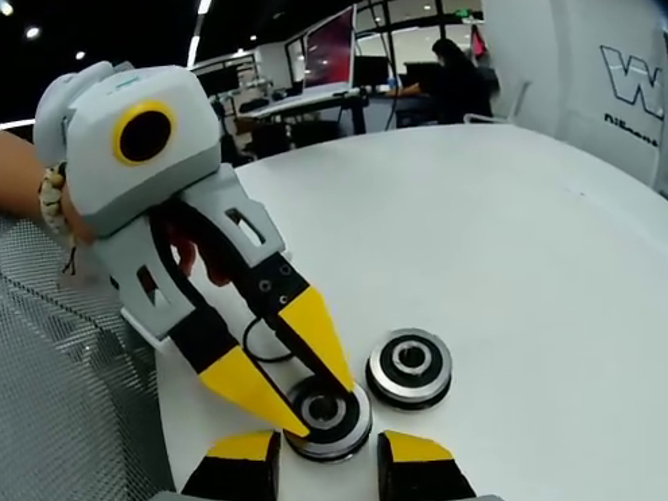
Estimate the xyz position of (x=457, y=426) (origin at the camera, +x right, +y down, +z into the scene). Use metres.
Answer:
(0.061, 0.082, 0.109)

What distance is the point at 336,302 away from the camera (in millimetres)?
191

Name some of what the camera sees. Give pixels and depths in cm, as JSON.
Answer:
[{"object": "bench", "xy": [542, 259], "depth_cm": 20.5}, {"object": "dark-rimmed metal wheel", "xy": [326, 418], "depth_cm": 10.6}]

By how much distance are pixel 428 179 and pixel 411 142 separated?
243 mm

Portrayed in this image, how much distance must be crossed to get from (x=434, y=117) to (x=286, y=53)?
13.970ft

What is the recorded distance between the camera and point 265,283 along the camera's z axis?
4.69 inches

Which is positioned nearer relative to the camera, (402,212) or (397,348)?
(397,348)

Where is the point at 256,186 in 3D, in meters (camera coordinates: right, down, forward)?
(-0.118, -0.101, 0.423)

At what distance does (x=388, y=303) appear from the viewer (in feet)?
0.606

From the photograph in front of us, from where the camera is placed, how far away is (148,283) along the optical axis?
0.107m

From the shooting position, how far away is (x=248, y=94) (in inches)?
151.57

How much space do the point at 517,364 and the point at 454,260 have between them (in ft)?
0.336

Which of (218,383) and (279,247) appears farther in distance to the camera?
(279,247)

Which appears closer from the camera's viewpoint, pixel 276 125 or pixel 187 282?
pixel 187 282

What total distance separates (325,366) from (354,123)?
813mm

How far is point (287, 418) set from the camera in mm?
94

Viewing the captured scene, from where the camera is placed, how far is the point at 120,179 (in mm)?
89

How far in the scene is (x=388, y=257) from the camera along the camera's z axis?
228 mm
